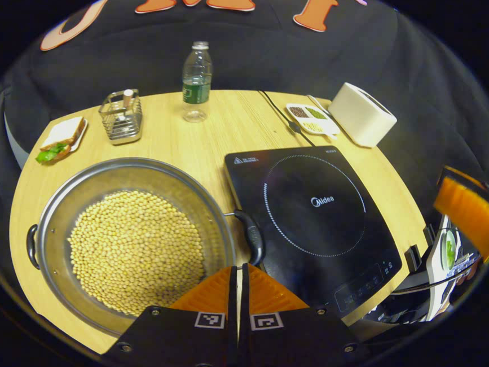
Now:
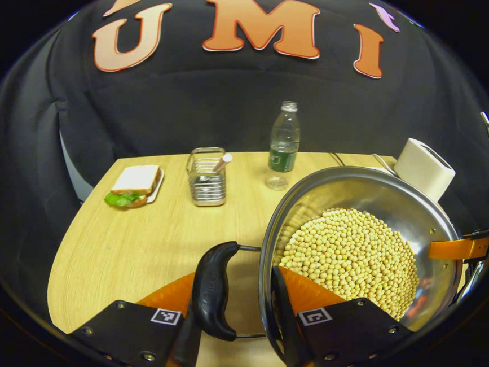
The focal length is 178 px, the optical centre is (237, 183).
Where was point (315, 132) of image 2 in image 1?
[244, 73]
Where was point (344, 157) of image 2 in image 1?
[275, 96]
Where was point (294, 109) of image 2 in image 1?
[205, 47]
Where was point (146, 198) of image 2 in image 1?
[69, 147]
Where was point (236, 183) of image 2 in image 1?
[154, 120]
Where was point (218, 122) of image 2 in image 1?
[143, 70]
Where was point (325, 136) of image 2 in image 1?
[255, 78]
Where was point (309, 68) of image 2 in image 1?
[241, 18]
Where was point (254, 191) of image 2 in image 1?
[170, 125]
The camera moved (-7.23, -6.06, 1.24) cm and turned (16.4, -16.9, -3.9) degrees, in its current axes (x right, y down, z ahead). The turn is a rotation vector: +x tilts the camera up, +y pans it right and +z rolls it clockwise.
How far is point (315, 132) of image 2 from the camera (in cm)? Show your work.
Same point in image 1: (244, 73)
Lens distortion: too large to triangulate
Depth ≈ 61.1 cm
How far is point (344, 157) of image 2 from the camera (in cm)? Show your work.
Same point in image 1: (275, 96)
Lens distortion: too large to triangulate
Depth ≈ 56.7 cm
